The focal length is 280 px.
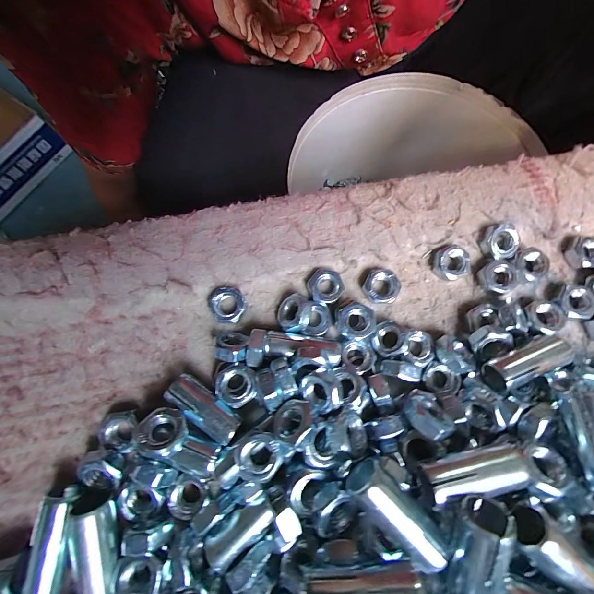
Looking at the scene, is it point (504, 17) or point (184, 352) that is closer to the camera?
point (184, 352)

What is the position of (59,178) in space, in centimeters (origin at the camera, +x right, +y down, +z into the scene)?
(-60.3, -30.0, 71.5)

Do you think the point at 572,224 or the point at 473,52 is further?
the point at 473,52

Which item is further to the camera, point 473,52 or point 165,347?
point 473,52

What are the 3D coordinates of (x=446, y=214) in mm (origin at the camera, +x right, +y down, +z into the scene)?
(78, -43, 148)

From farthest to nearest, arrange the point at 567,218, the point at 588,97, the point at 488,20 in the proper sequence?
the point at 488,20, the point at 588,97, the point at 567,218

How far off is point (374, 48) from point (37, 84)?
10.88 inches

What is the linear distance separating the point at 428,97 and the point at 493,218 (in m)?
0.333

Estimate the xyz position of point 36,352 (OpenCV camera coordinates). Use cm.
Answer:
(-11.6, 2.5, 12.5)

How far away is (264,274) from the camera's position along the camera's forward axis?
0.455 ft

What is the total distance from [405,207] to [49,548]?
20.5 centimetres

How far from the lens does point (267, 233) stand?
143 mm

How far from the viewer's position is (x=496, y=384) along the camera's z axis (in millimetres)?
122

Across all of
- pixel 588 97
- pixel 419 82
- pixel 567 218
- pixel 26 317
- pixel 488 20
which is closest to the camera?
pixel 26 317

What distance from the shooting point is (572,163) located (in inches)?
6.01

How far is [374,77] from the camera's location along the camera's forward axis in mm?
355

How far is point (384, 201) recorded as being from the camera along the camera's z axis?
148 mm

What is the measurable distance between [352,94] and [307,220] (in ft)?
1.046

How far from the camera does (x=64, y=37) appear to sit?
174mm

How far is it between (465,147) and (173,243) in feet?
1.464

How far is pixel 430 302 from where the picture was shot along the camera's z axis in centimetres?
14.3

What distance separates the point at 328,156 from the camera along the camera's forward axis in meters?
0.449

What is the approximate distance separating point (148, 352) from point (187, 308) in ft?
0.087
